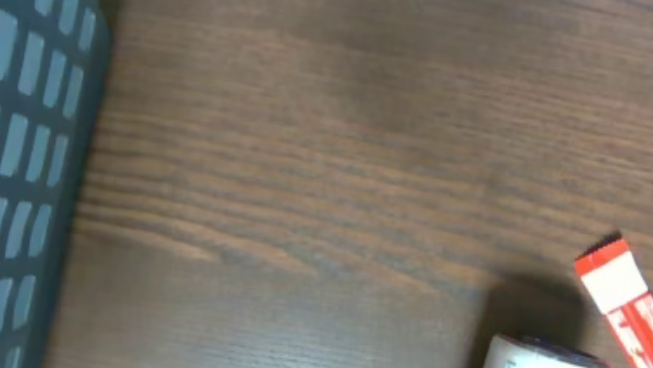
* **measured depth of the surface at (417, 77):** 349 millimetres
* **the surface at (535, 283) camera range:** 327 millimetres
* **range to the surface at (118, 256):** 349 millimetres
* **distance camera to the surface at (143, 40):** 365 millimetres
